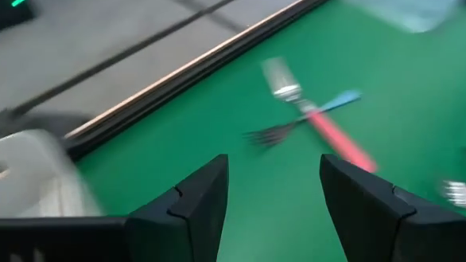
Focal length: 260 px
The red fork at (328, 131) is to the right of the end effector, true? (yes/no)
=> Yes.
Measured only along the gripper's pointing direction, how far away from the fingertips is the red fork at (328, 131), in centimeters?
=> 17.6 cm.
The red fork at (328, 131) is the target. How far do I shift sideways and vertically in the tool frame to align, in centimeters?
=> Right 7.7 cm, down 5.5 cm.
